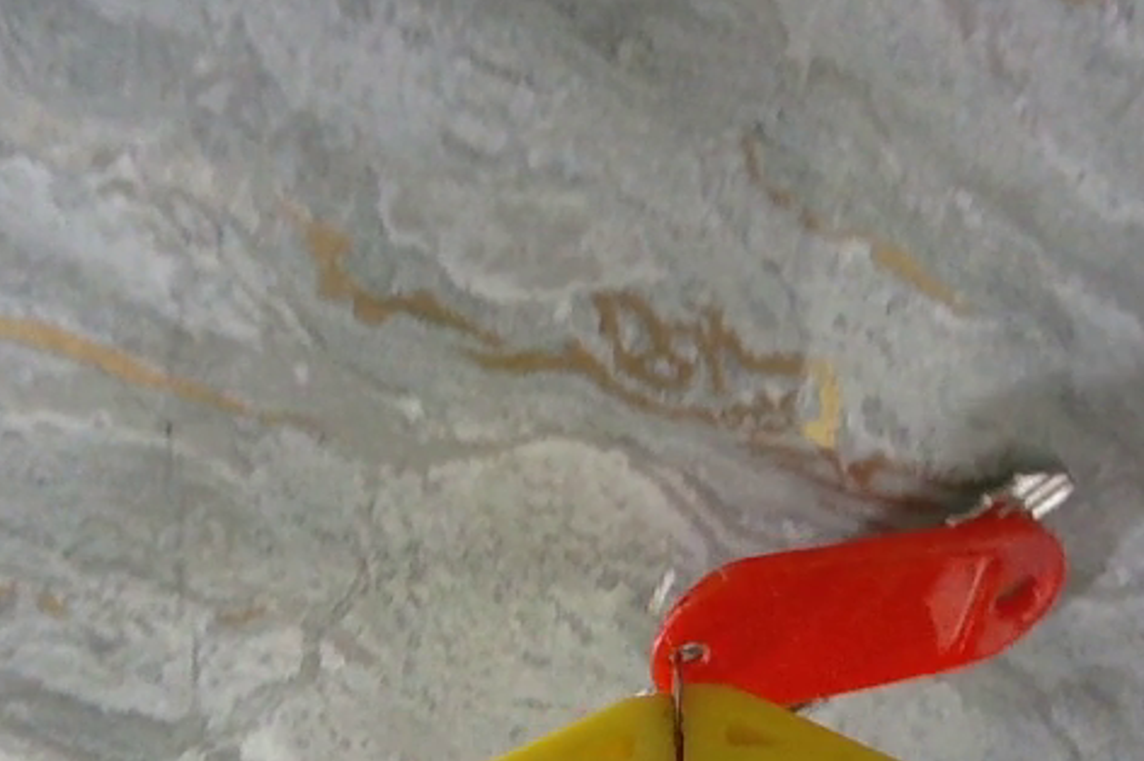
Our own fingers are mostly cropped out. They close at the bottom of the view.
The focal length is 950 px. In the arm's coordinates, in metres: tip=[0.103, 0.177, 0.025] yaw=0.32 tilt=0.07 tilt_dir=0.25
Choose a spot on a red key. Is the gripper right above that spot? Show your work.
Red key: pixel (859, 609)
Going straight down, the gripper lands at: (667, 647)
Error right in the image ≈ 0.021 m
Error up in the image ≈ 0.004 m
Image right, in the arm's axes = (cos(yaw), sin(yaw)) = (cos(0.32), sin(0.32)) = (0.949, 0.315)
Image up, in the arm's axes = (-sin(yaw), cos(yaw)) = (-0.315, 0.949)
Move = error right × image right + error up × image up = 0.021 × (0.949, 0.315) + 0.004 × (-0.315, 0.949) = (0.019, 0.010) m
Target = tip + move = (0.103, 0.177) + (0.019, 0.010) = (0.122, 0.187) m
Distance to move = √(0.019² + 0.010²) = 0.021 m
Lined up (within 0.02 m)? 0.021 ≥ 0.02, so no
